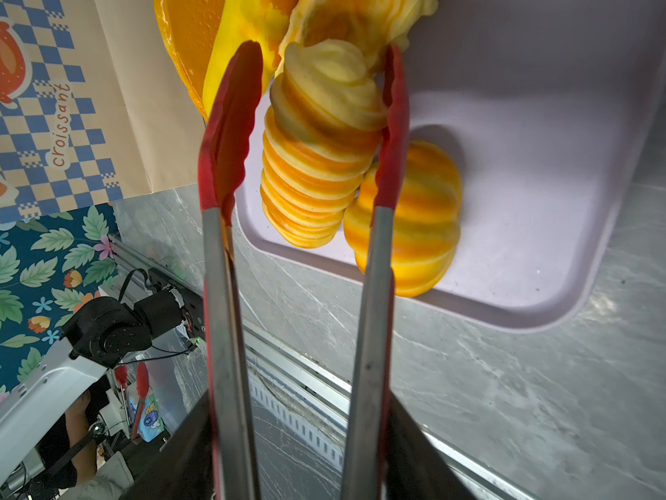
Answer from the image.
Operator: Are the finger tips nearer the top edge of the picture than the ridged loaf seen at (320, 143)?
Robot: no
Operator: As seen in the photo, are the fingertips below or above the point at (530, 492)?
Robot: above
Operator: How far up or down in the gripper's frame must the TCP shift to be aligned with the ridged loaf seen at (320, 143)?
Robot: up 2.7 in
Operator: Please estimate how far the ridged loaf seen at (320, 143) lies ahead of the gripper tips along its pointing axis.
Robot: 2.8 in
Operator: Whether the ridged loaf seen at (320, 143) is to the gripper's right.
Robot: yes
